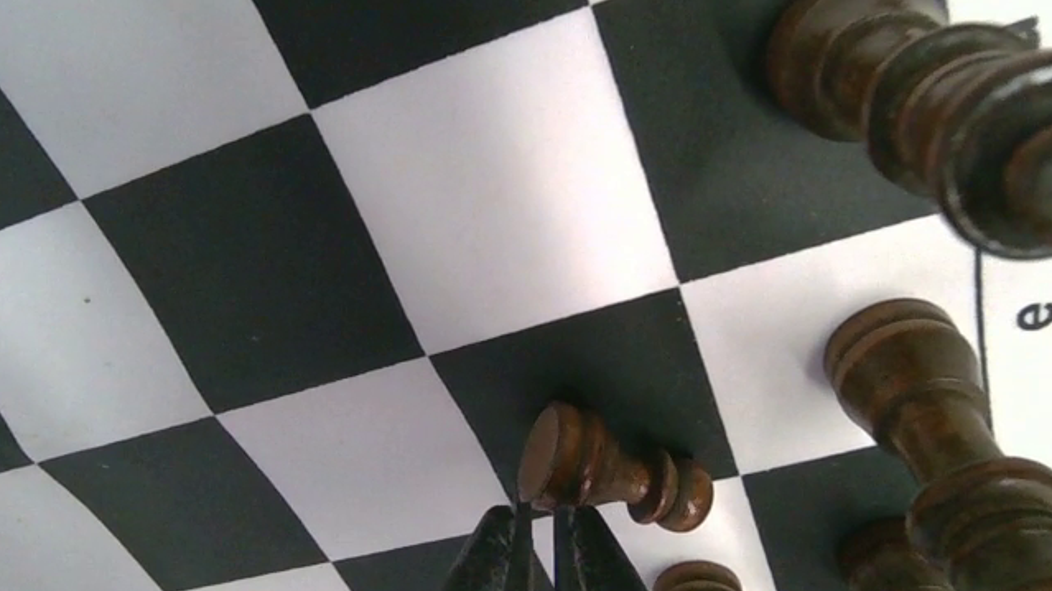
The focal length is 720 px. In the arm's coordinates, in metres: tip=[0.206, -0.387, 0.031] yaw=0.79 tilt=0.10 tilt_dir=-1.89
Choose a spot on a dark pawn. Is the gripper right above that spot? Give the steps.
Dark pawn: pixel (616, 471)
Spot straight below the gripper: (548, 481)
Gap right in the picture ≈ 0.011 m
Gap up in the picture ≈ 0.002 m
Picture right, in the arm's axes = (cos(yaw), sin(yaw)) = (cos(0.79), sin(0.79)) = (0.704, 0.710)
Picture up, in the arm's axes = (-sin(yaw), cos(yaw)) = (-0.710, 0.704)
Move = gap right * picture right + gap up * picture up = 0.011 * (0.704, 0.710) + 0.002 * (-0.710, 0.704) = (0.006, 0.009) m
Goal = tip + move = (0.206, -0.387) + (0.006, 0.009) = (0.212, -0.378) m
Length of the move = sqrt(0.006^2 + 0.009^2) = 0.011 m
Lined up (within 0.02 m)? 0.011 < 0.02, so yes
